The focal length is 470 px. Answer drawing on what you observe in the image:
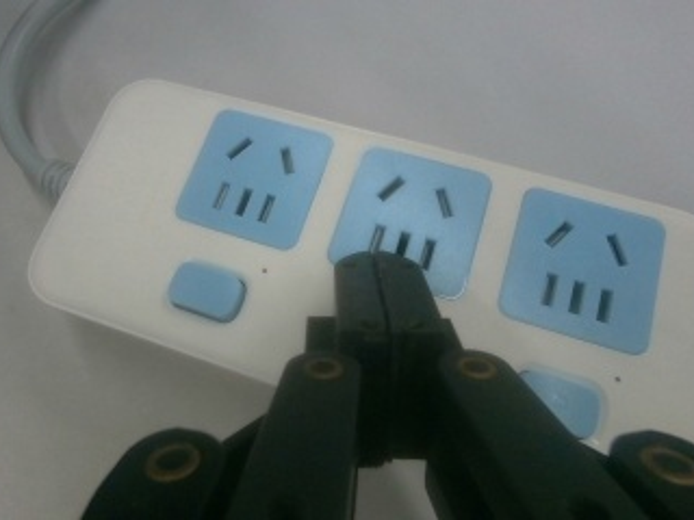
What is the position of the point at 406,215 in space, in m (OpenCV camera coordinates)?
(0.015, -0.011, 0.117)

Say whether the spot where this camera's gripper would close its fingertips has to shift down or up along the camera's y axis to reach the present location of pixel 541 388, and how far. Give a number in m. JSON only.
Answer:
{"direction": "down", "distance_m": 0.019}

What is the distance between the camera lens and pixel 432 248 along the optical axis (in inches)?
4.49

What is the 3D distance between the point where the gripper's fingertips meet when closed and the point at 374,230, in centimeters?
1.6

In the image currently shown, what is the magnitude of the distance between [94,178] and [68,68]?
2.97 inches

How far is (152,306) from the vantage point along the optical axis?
0.373ft

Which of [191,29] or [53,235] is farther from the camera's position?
[191,29]

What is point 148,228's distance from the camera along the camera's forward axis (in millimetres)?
119

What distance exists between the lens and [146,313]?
0.113 meters

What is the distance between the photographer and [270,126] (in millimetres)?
126

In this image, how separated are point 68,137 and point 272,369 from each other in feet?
0.389

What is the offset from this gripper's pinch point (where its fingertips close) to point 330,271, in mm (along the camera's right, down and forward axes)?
(-9, -6, 1)

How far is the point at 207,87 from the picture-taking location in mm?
165

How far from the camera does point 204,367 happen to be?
0.450 ft

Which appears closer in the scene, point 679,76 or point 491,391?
point 491,391

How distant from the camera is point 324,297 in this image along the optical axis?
112 mm

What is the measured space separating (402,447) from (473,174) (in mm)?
69

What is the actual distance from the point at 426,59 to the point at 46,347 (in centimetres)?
15.6

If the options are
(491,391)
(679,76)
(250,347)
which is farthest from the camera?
(679,76)

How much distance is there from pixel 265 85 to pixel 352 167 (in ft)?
0.211

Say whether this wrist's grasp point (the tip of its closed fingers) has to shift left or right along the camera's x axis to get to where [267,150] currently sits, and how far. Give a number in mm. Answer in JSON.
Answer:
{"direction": "left", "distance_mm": 26}

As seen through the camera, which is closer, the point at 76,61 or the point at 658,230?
the point at 658,230

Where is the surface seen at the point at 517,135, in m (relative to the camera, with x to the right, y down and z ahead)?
(0.055, -0.040, 0.154)

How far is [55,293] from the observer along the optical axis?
0.116 meters

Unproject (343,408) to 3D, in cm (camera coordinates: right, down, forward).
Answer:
(0.0, 2.0, 6.3)

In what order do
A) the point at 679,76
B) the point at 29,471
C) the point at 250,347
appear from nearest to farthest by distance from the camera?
the point at 250,347, the point at 29,471, the point at 679,76

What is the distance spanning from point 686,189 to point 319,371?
0.450 ft
